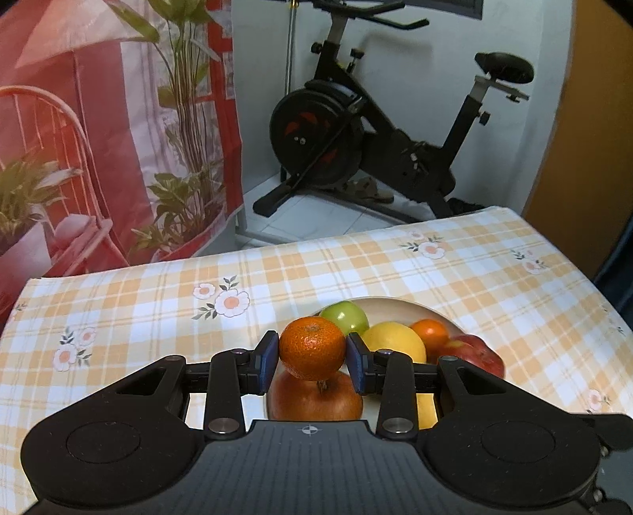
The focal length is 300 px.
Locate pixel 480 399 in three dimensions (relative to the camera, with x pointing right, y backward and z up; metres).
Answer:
(0.044, -0.062, -0.034)

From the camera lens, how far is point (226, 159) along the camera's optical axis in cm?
82.0

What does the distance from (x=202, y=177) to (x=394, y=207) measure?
0.931 metres

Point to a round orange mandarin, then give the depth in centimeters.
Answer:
(312,347), 15.0 centimeters

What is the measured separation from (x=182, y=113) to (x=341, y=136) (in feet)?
2.304

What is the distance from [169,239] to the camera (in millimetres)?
697

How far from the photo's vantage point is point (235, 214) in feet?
3.398

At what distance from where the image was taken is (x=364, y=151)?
45.55 inches

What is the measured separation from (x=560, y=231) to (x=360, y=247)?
0.667 meters

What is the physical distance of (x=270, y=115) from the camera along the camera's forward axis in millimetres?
1330

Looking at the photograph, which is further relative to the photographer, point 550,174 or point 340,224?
point 340,224

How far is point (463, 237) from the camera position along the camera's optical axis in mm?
410

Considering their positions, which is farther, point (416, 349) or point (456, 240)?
point (456, 240)

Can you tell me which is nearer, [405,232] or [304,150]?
[405,232]

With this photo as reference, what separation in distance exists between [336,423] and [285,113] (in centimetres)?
133.9

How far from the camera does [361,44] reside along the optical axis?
3.509 feet

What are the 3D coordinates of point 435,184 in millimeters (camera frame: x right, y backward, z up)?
(487, -1041, 322)

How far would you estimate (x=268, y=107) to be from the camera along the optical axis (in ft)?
4.239
